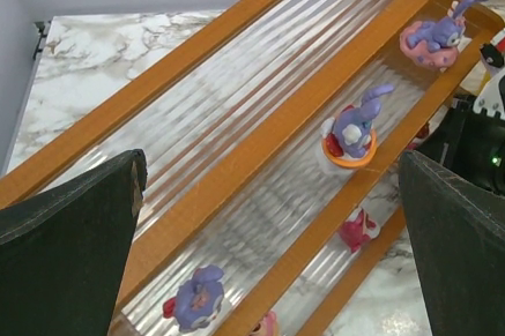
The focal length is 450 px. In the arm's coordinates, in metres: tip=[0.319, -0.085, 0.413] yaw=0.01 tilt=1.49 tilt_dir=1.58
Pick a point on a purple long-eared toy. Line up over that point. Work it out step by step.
Purple long-eared toy: at (351, 127)
Spot straight below the gripper: (269, 309)
Gap right in the picture ≈ 0.060 m
Gap up in the picture ≈ 0.117 m
Picture right, in the arm's axes = (cos(yaw), sin(yaw)) = (cos(0.01), sin(0.01)) = (1.000, 0.010)
Picture up, in the arm's axes = (-sin(yaw), cos(yaw)) = (-0.010, 1.000)
Move = gap right · picture right + gap up · picture up = 0.060 · (1.000, 0.010) + 0.117 · (-0.010, 1.000) = (0.059, 0.118) m
Target = tip + move = (0.319, -0.085) + (0.059, 0.118) = (0.378, 0.033) m
Distance to move = √(0.059² + 0.118²) = 0.132 m
Lined up already (within 0.02 m)? 0.132 ≥ 0.02, so no
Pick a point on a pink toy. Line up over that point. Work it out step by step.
Pink toy: at (359, 229)
Spot straight below the gripper: (269, 309)
Gap right in the picture ≈ 0.092 m
Gap up in the picture ≈ 0.096 m
Picture right, in the arm's axes = (cos(yaw), sin(yaw)) = (cos(0.01), sin(0.01)) = (1.000, 0.010)
Picture up, in the arm's axes = (-sin(yaw), cos(yaw)) = (-0.010, 1.000)
Move = gap right · picture right + gap up · picture up = 0.092 · (1.000, 0.010) + 0.096 · (-0.010, 1.000) = (0.091, 0.097) m
Target = tip + move = (0.319, -0.085) + (0.091, 0.097) = (0.410, 0.012) m
Distance to move = √(0.091² + 0.097²) = 0.133 m
Lined up already (within 0.02 m)? 0.133 ≥ 0.02, so no
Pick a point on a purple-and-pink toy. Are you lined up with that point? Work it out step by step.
Purple-and-pink toy: at (195, 306)
Spot straight below the gripper: (269, 309)
Gap right in the picture ≈ -0.049 m
Gap up in the picture ≈ -0.009 m
Picture right, in the arm's axes = (cos(yaw), sin(yaw)) = (cos(0.01), sin(0.01)) = (1.000, 0.010)
Picture up, in the arm's axes = (-sin(yaw), cos(yaw)) = (-0.010, 1.000)
Move = gap right · picture right + gap up · picture up = -0.049 · (1.000, 0.010) + (-0.009) · (-0.010, 1.000) = (-0.049, -0.009) m
Target = tip + move = (0.319, -0.085) + (-0.049, -0.009) = (0.270, -0.094) m
Distance to move = √((-0.049)² + (-0.009)²) = 0.050 m
Lined up (within 0.02 m)? 0.050 ≥ 0.02, so no
